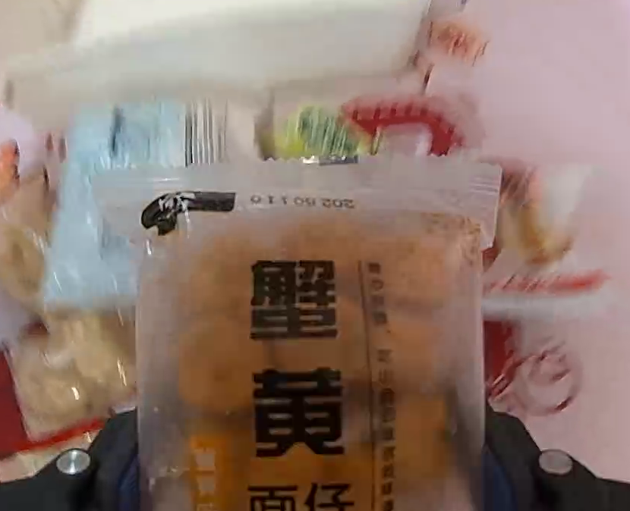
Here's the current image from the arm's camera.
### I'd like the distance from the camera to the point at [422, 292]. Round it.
Depth: 0.09 metres.

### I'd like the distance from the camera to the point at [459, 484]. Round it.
Depth: 0.08 metres.

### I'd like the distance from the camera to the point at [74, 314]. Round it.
Depth: 0.24 metres.

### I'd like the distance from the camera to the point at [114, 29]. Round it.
Depth: 0.36 metres.

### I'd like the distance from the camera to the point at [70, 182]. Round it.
Depth: 0.24 metres.

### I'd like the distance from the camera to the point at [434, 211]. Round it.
Depth: 0.11 metres.

